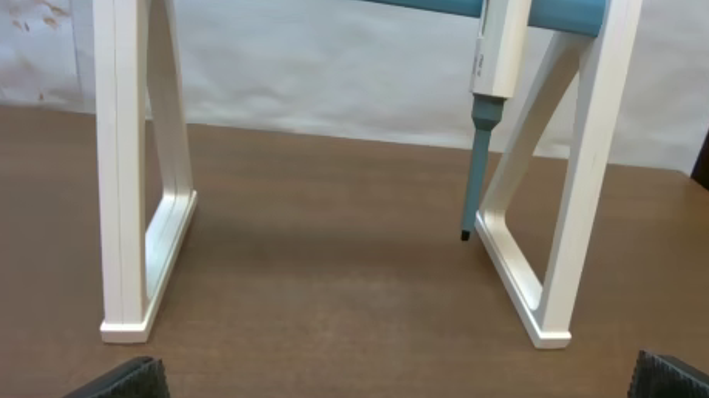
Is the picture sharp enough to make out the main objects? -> Yes, it is a little soft, but the main objects are clear.
Compare the depth of point [342, 199] and point [57, 233]. Which is farther? -> Point [342, 199] sits farther back.
does the camera sit more than 500 mm from the pipette at [505, 19] -> no
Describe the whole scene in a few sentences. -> A white stand with two triangular legs joined by a blue bar sits on a brown tabletop, with a white and blue-grey pipette-like tool hanging from it near the right leg. Behind the table is a pale, slightly wrinkled surface. Dark gripper tips show at the two bottom corners.
What's the 3D distance point [342, 199] to point [454, 313]? -> 179 mm or so.
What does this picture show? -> It shows a white and blue stand on a brown table, holding a slim tool that points downward.
How distant is point [57, 233] from the pipette at [505, 19]? -> My estimate is 364 mm.
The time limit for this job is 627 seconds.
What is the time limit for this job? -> 627 seconds
